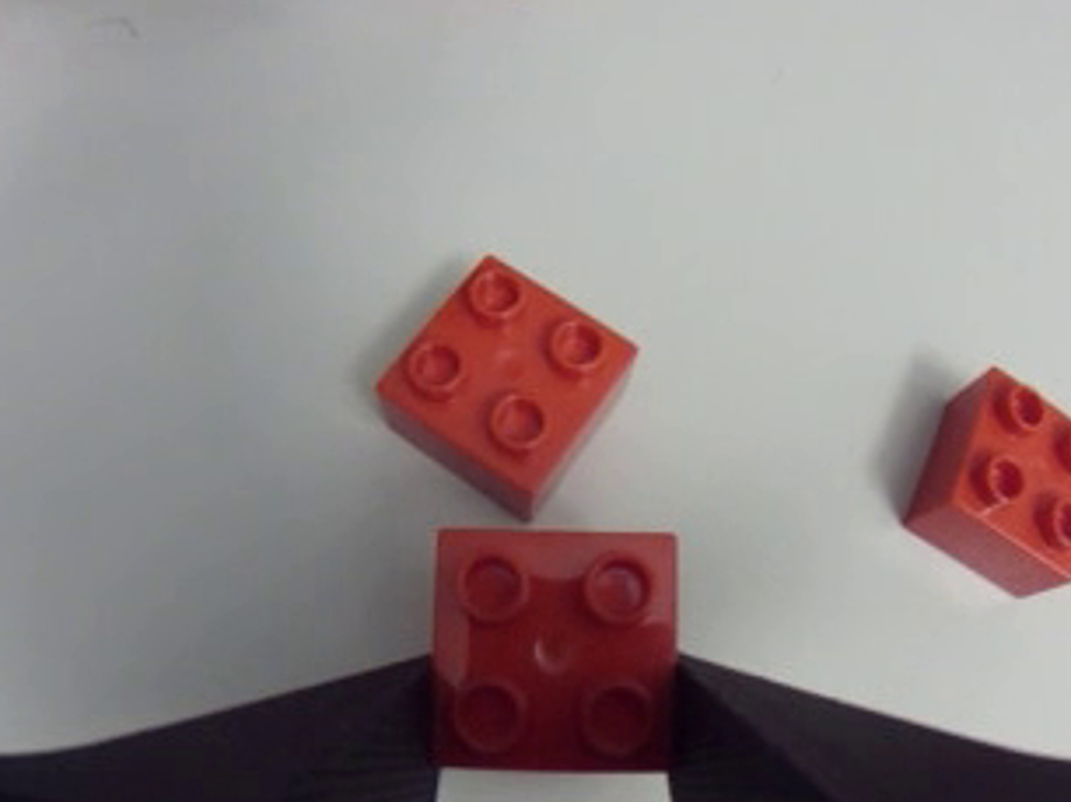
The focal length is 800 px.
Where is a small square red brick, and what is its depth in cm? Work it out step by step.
Pixel: (554, 646)
Opposite edges: (432, 647), (677, 647)
Size in pixels = 677 - 432 = 245 px
Physical size ~ 3.2 cm
Depth = focal length * physical size / size in pixels = 800 * 3.2 / 245 = 10.4 cm
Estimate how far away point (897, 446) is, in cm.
15.0
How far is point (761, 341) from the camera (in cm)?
15.4
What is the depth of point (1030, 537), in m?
0.13
